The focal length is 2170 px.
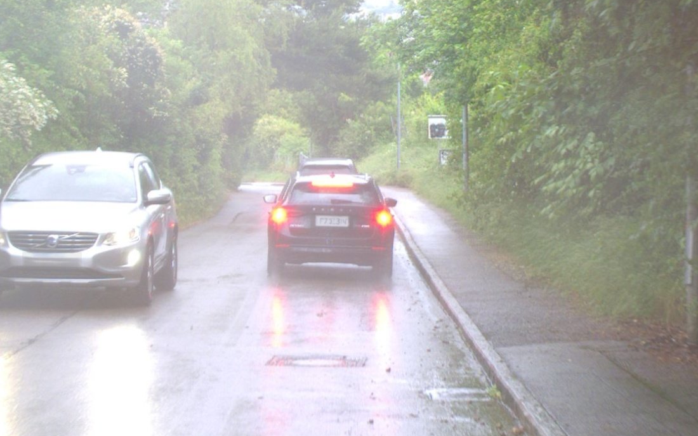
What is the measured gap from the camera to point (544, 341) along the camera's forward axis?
19.0 meters

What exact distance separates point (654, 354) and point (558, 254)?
978 centimetres

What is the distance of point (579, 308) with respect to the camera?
23.0 metres

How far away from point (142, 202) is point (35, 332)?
4.92m

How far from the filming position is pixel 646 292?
20.3 meters

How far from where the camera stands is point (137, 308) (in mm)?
23723

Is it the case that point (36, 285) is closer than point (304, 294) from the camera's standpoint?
Yes

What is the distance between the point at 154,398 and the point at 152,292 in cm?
850

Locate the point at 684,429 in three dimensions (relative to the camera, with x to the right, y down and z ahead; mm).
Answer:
(1904, 1190, 12284)

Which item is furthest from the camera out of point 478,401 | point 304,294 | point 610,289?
point 304,294

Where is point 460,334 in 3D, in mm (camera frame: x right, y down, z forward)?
(1101, 1133, 21384)

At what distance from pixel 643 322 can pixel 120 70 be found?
1696cm

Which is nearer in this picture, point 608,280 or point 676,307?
point 676,307

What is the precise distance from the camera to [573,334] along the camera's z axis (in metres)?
19.8

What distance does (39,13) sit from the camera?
101 feet

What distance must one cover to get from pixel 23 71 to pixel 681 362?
11.6m

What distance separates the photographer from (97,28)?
3789 cm

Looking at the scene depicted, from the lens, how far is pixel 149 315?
2319 cm

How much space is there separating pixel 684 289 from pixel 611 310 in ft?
14.0

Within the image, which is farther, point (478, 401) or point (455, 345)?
point (455, 345)

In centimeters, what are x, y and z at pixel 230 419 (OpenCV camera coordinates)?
(-76, 129, 1402)

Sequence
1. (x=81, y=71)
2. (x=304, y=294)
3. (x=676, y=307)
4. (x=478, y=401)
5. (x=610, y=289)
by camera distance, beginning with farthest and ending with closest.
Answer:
(x=81, y=71) > (x=304, y=294) > (x=610, y=289) > (x=676, y=307) > (x=478, y=401)

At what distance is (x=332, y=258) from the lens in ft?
95.4
